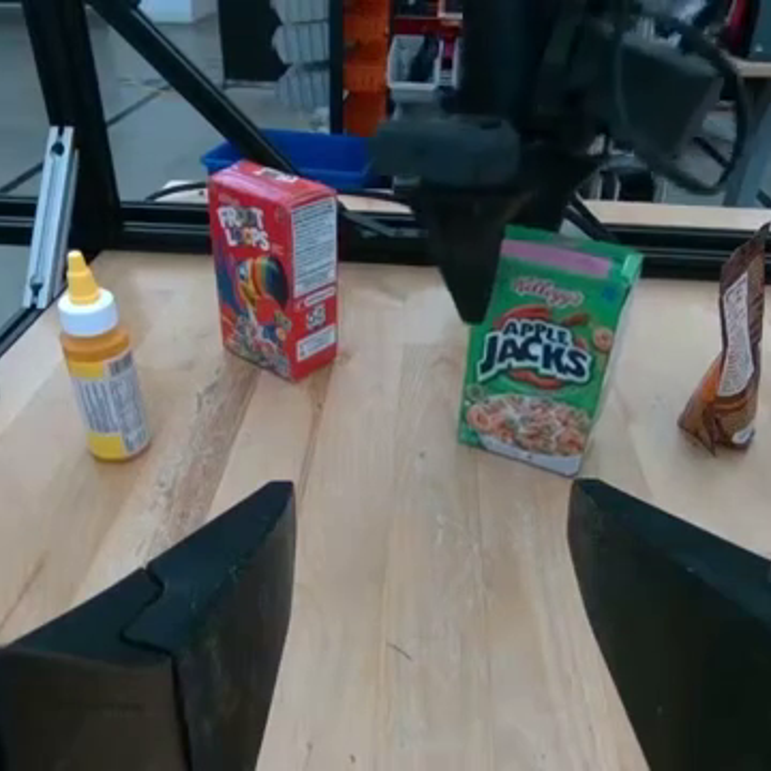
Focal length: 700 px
Suppose the yellow bottle near (106, 365) and the brown pouch swapped spots. In the image, which side of the yellow bottle near (106, 365) would the brown pouch then be on: left or right? left
If you average the pixel positions of the yellow bottle near (106, 365) and the brown pouch, is the result to the right or left of the yellow bottle near (106, 365)? right
